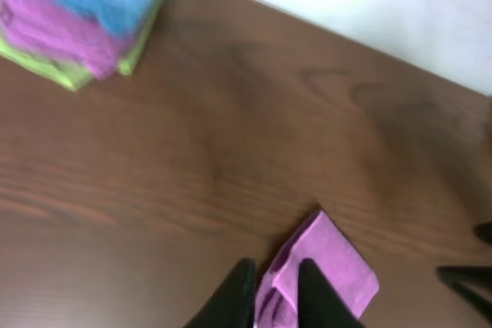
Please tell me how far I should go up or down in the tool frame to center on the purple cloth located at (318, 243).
17.3 centimeters down
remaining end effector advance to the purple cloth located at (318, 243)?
21.7 centimeters
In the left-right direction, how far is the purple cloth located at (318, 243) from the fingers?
5.4 centimeters to the right
